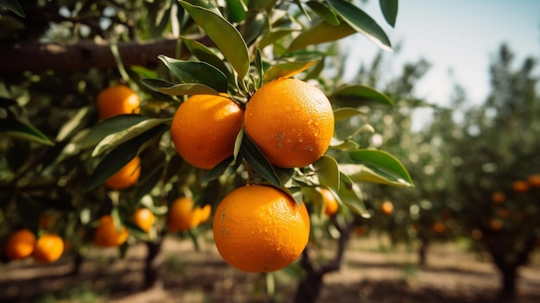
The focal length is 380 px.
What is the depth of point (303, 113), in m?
0.300
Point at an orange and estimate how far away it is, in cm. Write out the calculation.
Position in the image: (260, 229)
Edge pixels: (213, 226), (309, 231)
Size in the image = sqrt((309 - 213)^2 + (231 - 226)^2) = 96 px
Actual size: about 8.1 cm
Distance = focal length * actual size / size in the image = 380 * 8.1 / 96 = 32.1 cm
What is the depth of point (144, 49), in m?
0.467
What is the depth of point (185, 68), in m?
0.322
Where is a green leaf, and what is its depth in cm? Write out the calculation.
Position in the image: (121, 157)
Edge pixels: (84, 186), (162, 124)
Size in the image = sqrt((162 - 84)^2 + (186 - 124)^2) = 100 px
Actual size: about 9.8 cm
Distance = focal length * actual size / size in the image = 380 * 9.8 / 100 = 37.2 cm
